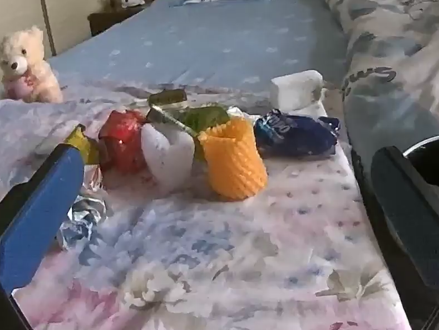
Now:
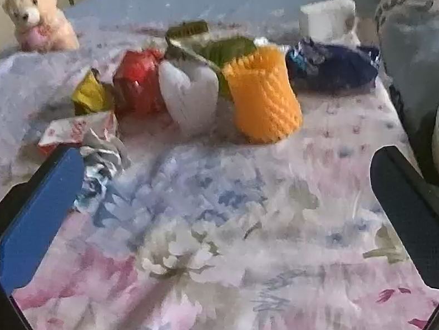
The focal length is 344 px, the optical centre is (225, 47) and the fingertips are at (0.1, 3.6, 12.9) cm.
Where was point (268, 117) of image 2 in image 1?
[237, 178]
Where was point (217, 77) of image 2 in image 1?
[193, 141]
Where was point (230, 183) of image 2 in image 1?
[202, 233]
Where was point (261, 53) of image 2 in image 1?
[233, 123]
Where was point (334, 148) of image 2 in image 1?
[294, 207]
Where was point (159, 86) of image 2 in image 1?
[141, 145]
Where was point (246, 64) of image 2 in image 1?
[219, 132]
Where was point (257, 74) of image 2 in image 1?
[228, 142]
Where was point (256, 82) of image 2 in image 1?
[227, 148]
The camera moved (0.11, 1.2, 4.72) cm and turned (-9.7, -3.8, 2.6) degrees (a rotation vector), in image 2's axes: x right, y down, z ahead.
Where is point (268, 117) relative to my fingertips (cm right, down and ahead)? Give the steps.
Same point in image 1: (237, 178)
Lens distortion: small
Corrected for the turn = (237, 178) rotated by (9.7, 3.8, -2.6) degrees = (263, 114)
Disparity in x = 263 - 268 = -5 px, too small to triangulate
Estimated depth ≈ 29.6 cm
Right of the camera = (x - centre x) · depth / focal length = (268 - 225) · 29.6 / 344 = 3.7 cm
Down from the camera = (y - centre y) · depth / focal length = (117 - 47) · 29.6 / 344 = 6.0 cm
Offset = (right, down, depth) - fingertips = (3.7, 6.0, 29.6) - (0.1, 3.6, 12.9) = (3.6, 2.4, 16.7) cm
Is that point where the fingertips would close? no
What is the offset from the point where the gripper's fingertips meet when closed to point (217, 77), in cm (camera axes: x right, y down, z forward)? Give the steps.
Same point in image 1: (193, 141)
Lens distortion: small
Corrected for the turn = (193, 141) rotated by (9.7, 3.8, -2.6) degrees = (219, 81)
Disparity in y = 81 - 77 = 4 px, too small to triangulate
Estimated depth ≈ 35.8 cm
Right of the camera = (x - centre x) · depth / focal length = (217 - 225) · 35.8 / 344 = -0.8 cm
Down from the camera = (y - centre y) · depth / focal length = (77 - 47) · 35.8 / 344 = 3.1 cm
Offset = (right, down, depth) - fingertips = (-0.8, 3.1, 35.8) - (0.1, 3.6, 12.9) = (-0.9, -0.5, 22.9) cm
Is that point where the fingertips would close? no
